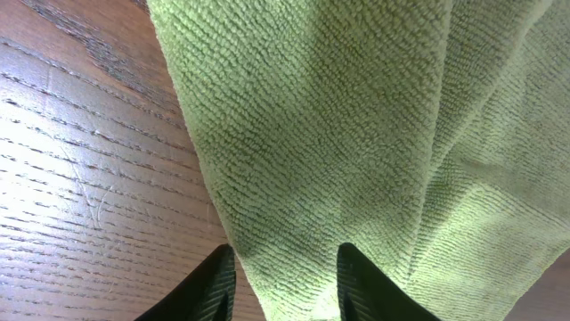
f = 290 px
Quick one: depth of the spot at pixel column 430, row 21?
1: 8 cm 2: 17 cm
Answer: 1
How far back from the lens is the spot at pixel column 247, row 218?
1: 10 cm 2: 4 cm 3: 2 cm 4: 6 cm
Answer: 1
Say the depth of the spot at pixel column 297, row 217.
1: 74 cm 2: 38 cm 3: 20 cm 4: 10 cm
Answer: 4
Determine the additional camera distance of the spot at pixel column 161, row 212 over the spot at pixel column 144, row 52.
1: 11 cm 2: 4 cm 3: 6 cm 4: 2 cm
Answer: 4
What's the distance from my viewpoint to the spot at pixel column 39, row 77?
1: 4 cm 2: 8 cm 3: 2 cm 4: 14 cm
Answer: 2
